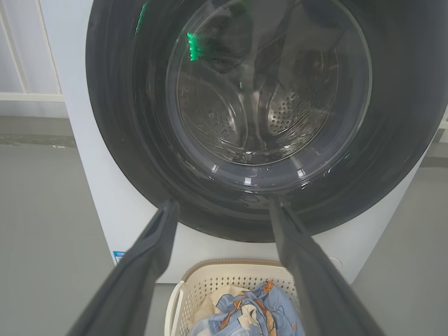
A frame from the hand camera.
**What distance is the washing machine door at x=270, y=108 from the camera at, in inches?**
14.8 inches

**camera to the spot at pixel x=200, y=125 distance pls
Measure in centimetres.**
37.8 centimetres

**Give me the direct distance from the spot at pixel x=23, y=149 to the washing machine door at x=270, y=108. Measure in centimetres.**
125.3 centimetres

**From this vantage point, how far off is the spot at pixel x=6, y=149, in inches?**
43.4 inches

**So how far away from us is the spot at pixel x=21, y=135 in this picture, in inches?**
42.3 inches

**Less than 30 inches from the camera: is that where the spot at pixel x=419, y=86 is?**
yes

